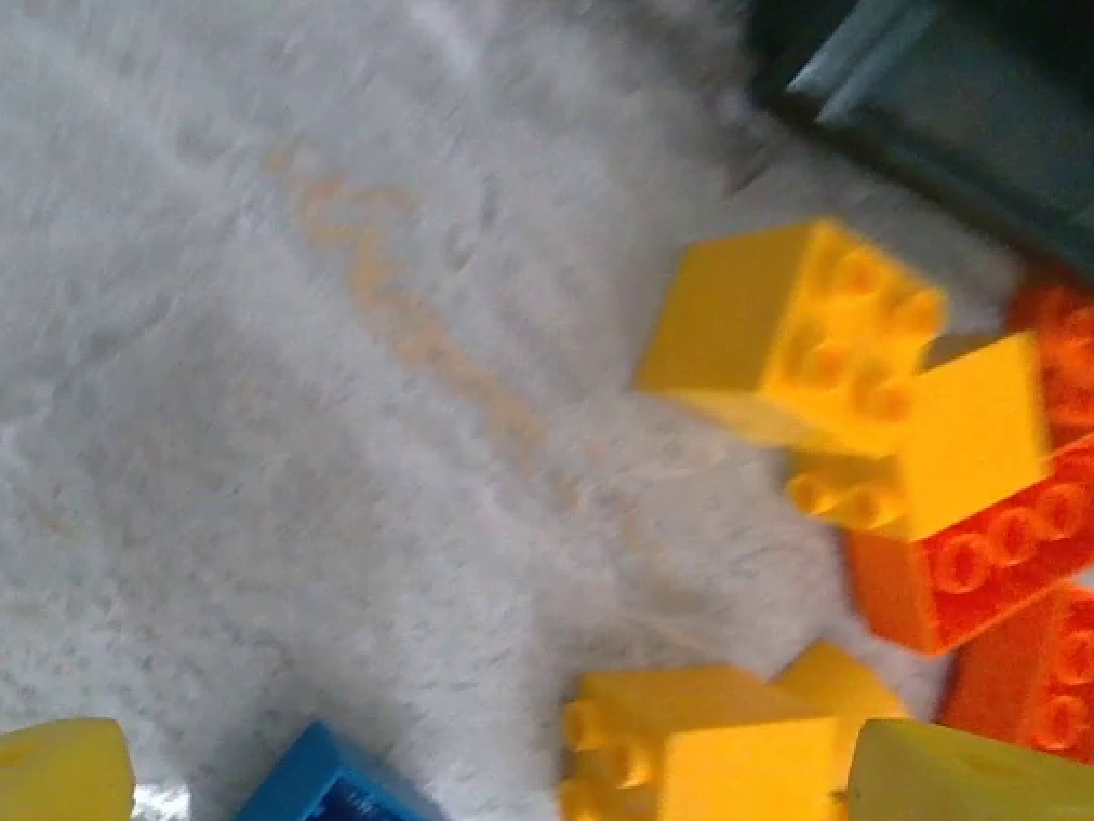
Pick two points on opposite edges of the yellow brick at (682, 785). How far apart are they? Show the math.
Physical span: about 4.9 cm
Endpoints: (563, 785), (826, 785)
Apparent span = 826 - 563 = 263 px
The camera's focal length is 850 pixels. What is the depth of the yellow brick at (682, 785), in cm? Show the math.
Distance = focal length * physical span / apparent span = 850 * 4.9 / 263 = 15.8 cm
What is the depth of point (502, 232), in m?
0.16
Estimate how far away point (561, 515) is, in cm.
16.9
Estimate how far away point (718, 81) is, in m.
0.17
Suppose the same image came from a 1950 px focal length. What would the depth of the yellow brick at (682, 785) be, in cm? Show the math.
Distance = focal length * physical span / apparent span = 1950 * 4.9 / 263 = 36.3 cm
